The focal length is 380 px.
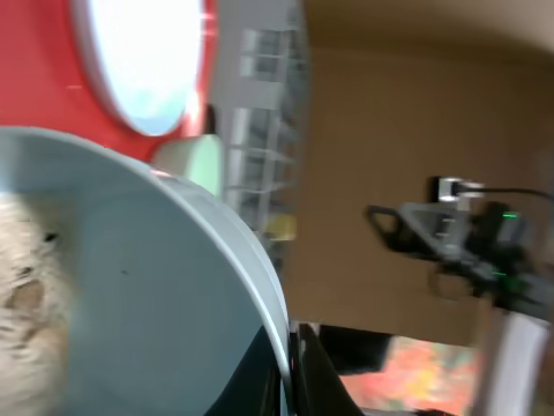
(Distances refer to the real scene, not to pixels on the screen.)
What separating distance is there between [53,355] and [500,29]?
1.029 m

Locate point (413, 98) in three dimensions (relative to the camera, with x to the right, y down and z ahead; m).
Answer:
(0.362, -0.288, 0.975)

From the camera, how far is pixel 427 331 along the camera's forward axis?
1.004 metres

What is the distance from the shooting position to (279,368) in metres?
0.073

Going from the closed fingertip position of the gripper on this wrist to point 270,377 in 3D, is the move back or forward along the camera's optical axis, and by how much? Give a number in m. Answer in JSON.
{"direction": "back", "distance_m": 0.028}

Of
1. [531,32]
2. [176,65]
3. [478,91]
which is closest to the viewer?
[176,65]

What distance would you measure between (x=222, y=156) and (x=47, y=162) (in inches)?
15.10

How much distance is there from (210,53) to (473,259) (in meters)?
0.445

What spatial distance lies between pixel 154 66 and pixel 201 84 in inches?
3.96

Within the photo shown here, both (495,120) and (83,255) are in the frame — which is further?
(495,120)

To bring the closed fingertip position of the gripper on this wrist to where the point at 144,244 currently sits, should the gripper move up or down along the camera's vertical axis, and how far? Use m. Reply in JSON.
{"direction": "up", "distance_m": 0.023}

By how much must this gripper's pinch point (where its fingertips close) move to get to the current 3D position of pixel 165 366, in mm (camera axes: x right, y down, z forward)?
(-39, 19, 30)

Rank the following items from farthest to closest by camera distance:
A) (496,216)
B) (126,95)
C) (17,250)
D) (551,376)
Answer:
(551,376) → (496,216) → (126,95) → (17,250)

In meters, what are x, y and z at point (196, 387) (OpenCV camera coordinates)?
(-0.027, 0.060, 0.125)

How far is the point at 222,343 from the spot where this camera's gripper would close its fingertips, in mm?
32

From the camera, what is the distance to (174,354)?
0.405ft

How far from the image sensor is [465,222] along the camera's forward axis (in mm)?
473

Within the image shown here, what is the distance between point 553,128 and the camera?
95.4 cm

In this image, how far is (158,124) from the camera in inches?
13.23

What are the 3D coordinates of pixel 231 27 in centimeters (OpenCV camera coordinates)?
(-5.5, -21.8, 45.3)

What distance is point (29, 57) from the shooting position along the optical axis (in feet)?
0.680

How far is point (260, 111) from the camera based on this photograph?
47.0 centimetres

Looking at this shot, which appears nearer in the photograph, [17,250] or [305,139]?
[17,250]

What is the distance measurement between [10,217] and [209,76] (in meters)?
0.388

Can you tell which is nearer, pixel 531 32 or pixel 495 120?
pixel 531 32

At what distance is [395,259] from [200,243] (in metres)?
0.956

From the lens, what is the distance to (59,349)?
12.3 centimetres
